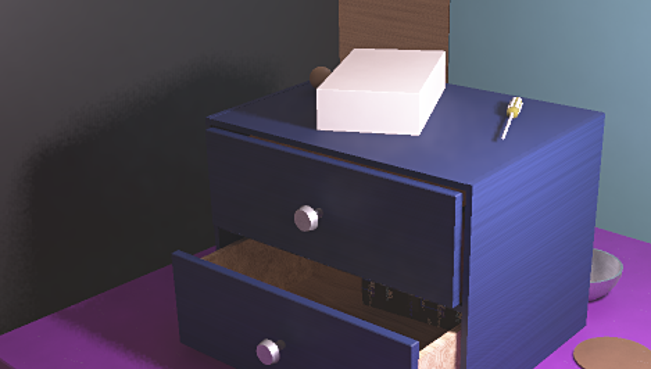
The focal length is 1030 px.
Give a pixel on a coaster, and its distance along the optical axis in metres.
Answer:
[615,358], 1.183 metres

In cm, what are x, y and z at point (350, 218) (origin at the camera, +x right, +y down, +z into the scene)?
(2.6, 3.6, 107.6)

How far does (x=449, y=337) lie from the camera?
3.394 feet

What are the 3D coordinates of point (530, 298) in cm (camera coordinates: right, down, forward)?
(22.5, 12.5, 112.7)

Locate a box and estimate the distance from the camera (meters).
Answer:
(382,92), 1.105 meters

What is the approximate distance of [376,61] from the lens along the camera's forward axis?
1.22 meters

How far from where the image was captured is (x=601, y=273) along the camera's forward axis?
135.4 centimetres

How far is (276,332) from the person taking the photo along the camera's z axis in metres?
1.10

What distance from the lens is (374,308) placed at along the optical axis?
129.6cm

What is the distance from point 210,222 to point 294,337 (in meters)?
0.64

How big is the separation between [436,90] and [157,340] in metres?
0.45

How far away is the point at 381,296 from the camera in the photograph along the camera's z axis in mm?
1284

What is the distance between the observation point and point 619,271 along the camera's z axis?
1.30 meters

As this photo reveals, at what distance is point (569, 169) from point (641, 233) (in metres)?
0.58

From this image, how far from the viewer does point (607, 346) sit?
120.9 centimetres
